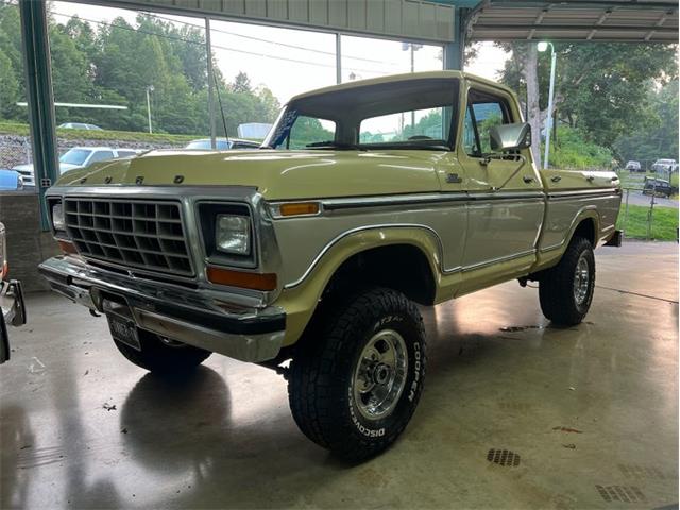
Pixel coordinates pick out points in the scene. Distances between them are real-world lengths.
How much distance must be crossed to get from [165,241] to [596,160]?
1638 centimetres

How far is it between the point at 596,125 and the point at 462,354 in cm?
1467

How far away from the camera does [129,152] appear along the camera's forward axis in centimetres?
678

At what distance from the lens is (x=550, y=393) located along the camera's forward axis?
128 inches

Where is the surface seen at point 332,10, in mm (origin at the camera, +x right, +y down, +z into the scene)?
(-125, -3846, 7891)

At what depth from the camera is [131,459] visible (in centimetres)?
251

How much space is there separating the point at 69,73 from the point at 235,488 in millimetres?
6283

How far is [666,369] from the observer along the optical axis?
3.65m

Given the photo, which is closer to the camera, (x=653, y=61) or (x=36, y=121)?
(x=36, y=121)

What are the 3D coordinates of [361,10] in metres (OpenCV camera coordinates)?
(0.35, -3.96, 8.12)

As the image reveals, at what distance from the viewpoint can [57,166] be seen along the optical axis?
6578 mm

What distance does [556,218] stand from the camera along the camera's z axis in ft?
13.2

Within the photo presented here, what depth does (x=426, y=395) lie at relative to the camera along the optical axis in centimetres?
322

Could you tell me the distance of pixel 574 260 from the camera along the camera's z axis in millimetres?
4441

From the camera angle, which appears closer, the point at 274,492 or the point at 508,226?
the point at 274,492

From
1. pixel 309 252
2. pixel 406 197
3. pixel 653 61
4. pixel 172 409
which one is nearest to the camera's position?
pixel 309 252

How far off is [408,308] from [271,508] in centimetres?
113

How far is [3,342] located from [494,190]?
3.07 metres

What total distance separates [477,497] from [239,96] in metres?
6.32

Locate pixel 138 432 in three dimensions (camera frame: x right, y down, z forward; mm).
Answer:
(-1108, 980, 2766)

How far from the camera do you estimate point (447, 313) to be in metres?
5.24

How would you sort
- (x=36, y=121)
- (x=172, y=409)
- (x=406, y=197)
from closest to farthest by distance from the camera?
(x=406, y=197), (x=172, y=409), (x=36, y=121)

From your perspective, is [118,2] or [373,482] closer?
[373,482]
